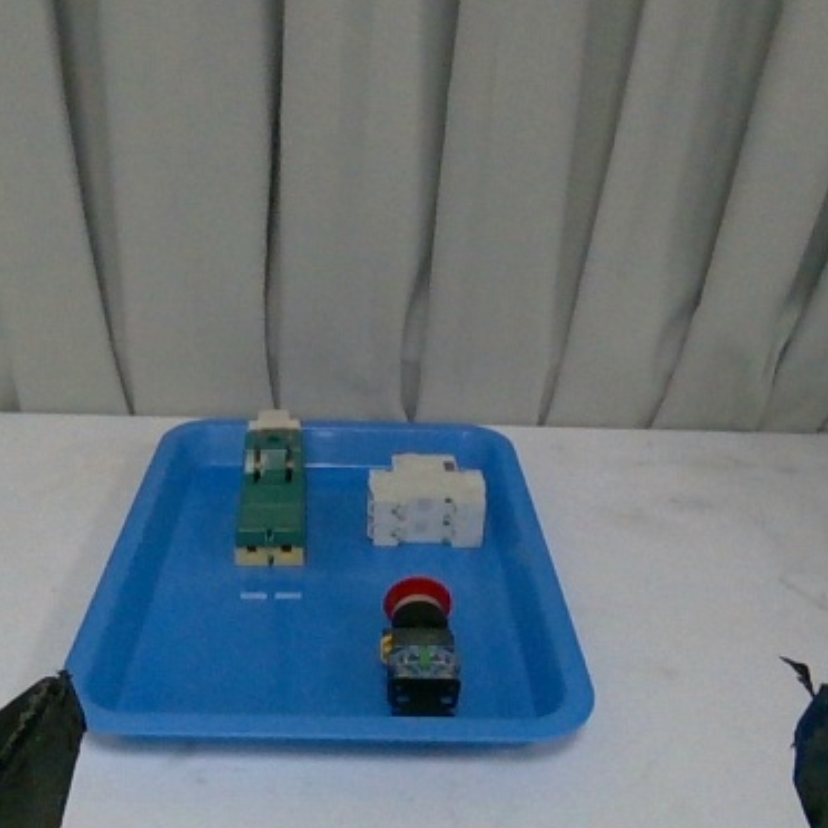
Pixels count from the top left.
<question>After going 60 cm forward, am I still short of the button at (x=424, y=651)? Reply YES or NO.</question>
<answer>NO</answer>
